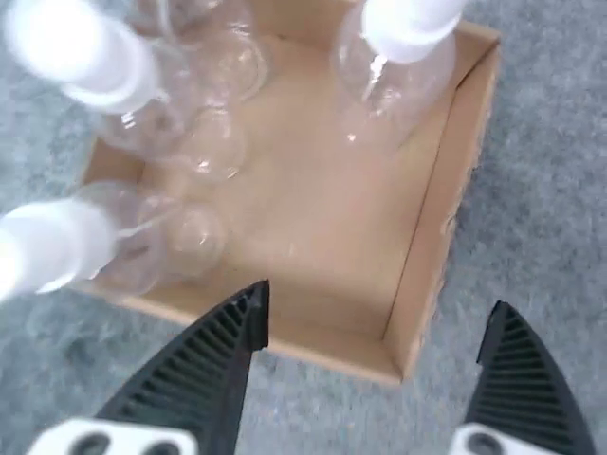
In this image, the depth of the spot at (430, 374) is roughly 24 cm.
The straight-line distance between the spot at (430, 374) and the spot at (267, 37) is 22 cm.
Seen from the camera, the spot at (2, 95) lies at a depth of 27 cm.
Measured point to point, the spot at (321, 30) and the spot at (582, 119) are 17 cm apart.
